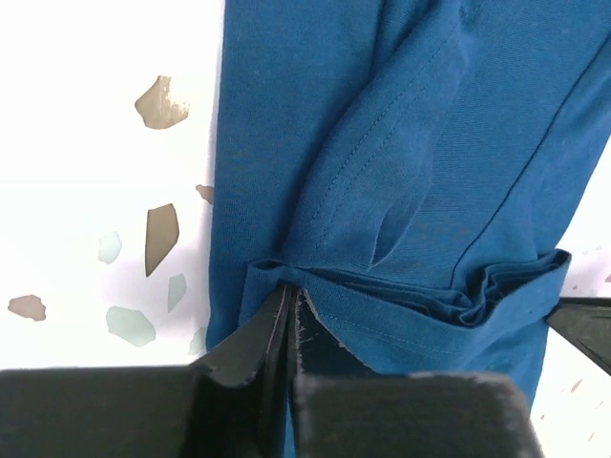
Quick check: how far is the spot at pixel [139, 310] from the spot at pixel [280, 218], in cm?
6
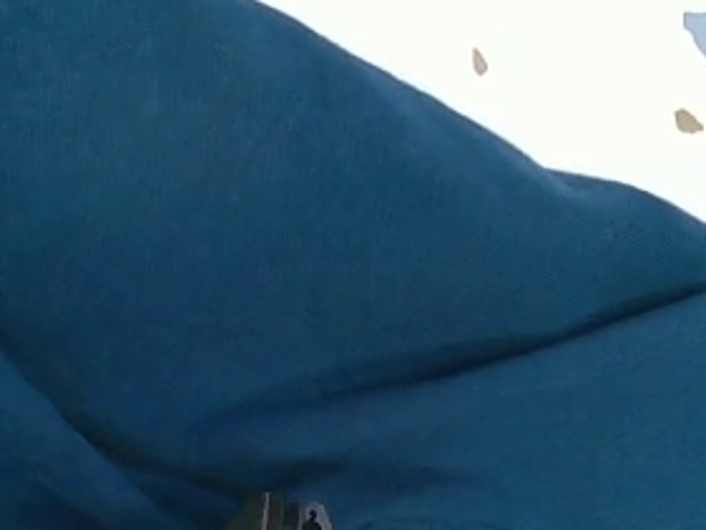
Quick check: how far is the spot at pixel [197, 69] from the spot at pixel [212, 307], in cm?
4
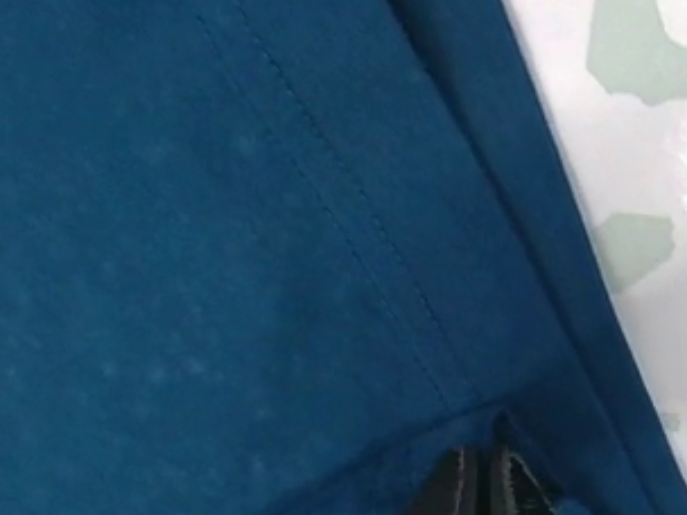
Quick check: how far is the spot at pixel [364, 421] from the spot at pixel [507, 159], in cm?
5
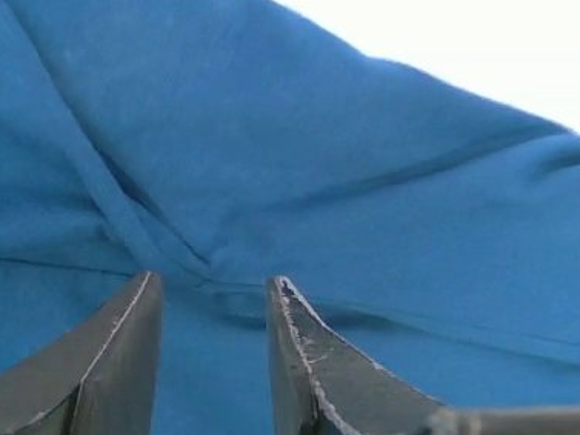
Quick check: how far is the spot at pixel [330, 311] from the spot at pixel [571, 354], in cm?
10
